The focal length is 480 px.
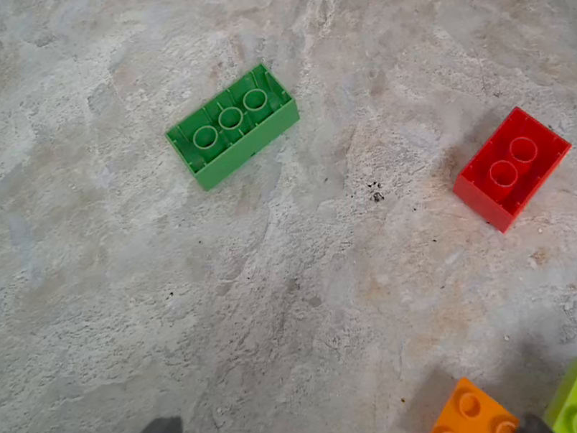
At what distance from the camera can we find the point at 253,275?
243mm

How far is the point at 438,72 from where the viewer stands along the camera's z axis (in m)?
0.259

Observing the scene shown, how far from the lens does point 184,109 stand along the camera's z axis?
28.3 centimetres

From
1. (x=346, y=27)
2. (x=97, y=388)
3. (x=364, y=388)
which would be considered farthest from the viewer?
(x=346, y=27)

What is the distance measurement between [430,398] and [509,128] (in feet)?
0.400

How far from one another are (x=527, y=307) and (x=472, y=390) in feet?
0.160

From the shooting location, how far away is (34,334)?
0.256 meters

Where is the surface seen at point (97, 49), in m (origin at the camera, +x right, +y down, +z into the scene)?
(-0.118, -0.099, 0.310)

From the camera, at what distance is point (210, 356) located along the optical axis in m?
0.235

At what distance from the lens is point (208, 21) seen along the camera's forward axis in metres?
0.301

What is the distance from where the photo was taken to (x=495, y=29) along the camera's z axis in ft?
0.856

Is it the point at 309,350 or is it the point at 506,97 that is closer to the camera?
the point at 309,350

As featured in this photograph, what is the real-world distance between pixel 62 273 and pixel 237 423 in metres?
0.116

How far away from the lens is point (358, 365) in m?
0.220

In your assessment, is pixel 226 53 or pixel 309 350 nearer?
pixel 309 350

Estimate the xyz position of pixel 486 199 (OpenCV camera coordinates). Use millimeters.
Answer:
(90, -7, 210)

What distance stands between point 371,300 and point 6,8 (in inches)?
11.95

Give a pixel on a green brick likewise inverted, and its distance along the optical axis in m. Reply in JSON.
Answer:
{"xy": [231, 126], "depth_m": 0.259}
